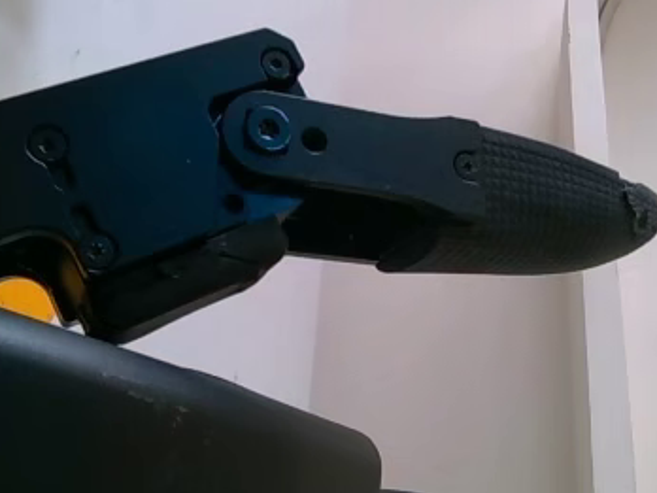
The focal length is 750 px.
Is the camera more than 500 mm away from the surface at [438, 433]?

yes

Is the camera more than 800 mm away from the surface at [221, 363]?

no

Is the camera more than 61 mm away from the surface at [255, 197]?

yes

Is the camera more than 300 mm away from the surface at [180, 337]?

yes

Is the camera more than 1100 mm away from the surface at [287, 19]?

no

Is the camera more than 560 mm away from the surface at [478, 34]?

yes

